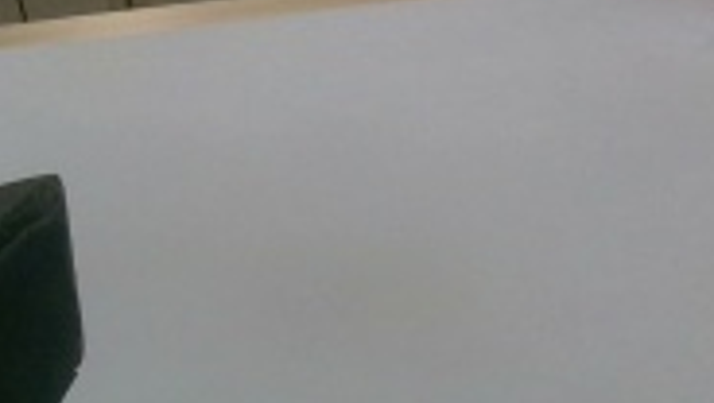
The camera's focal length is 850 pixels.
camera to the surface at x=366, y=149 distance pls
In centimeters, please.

33.5

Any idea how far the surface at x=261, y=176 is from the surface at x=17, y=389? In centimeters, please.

23.6

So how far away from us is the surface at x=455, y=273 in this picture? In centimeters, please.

26.9

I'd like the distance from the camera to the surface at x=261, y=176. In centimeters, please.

31.5

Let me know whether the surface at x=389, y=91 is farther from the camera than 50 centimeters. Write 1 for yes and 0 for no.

0

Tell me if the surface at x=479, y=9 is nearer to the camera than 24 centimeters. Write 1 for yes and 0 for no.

0

